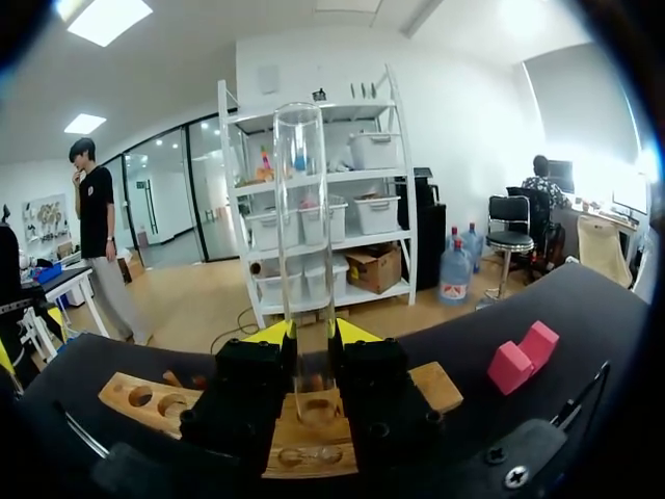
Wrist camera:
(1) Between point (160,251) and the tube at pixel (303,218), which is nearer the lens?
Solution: the tube at pixel (303,218)
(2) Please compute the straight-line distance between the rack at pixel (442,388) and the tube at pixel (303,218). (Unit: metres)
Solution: about 0.115 metres
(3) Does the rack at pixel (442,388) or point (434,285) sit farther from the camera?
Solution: point (434,285)
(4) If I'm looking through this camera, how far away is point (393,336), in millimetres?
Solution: about 1237 millimetres
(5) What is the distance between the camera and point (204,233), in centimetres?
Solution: about 318.8 centimetres
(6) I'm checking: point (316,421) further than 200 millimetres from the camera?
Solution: no
